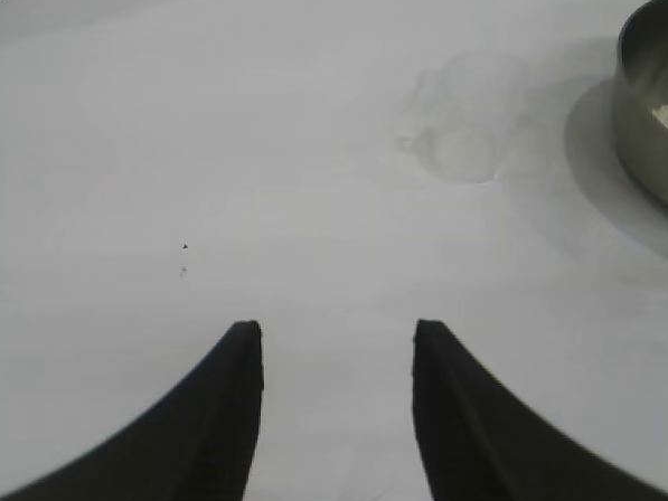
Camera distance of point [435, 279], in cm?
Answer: About 40.0 cm.
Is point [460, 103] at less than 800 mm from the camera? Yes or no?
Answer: yes
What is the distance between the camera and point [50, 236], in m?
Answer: Roughly 0.428 m from the viewpoint.
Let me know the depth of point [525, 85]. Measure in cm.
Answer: Point [525, 85] sits about 50.4 cm away.
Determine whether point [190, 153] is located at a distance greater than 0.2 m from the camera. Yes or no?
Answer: yes
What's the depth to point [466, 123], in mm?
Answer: Close to 481 mm.
